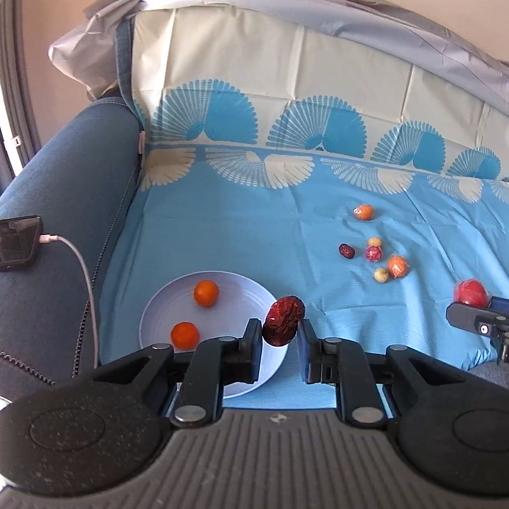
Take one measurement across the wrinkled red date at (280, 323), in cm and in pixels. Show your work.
True size ≈ 2.8 cm
Edge pixels: (271, 345), (294, 296)
Size in pixels = sqrt((294 - 271)^2 + (345 - 296)^2) = 54 px
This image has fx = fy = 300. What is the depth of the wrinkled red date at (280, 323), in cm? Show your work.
Depth = focal length * true size / size in pixels = 300 * 2.8 / 54 = 15.6 cm
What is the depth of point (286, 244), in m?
0.556
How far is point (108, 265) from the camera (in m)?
0.440
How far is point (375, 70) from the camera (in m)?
0.663
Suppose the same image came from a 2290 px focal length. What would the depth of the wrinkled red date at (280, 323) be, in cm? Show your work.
Depth = focal length * true size / size in pixels = 2290 * 2.8 / 54 = 118.7 cm
